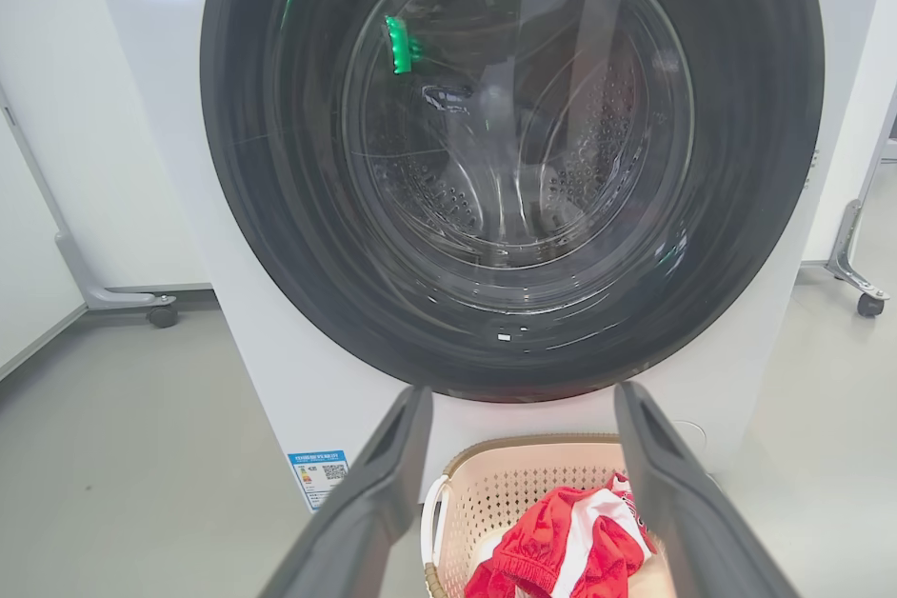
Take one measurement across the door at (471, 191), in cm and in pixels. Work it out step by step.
Real size ~ 47.9 cm
Edges: (224, 191), (800, 191)
Apparent size = 800 - 224 = 576 px
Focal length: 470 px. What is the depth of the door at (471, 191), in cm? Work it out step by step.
Distance from the camera = focal length * real size / apparent size = 470 * 47.9 / 576 = 39.1 cm
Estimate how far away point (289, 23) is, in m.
0.332
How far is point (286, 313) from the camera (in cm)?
46.6
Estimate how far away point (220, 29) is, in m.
0.311
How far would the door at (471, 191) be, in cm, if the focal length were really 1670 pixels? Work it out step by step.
Distance from the camera = focal length * real size / apparent size = 1670 * 47.9 / 576 = 138.9 cm
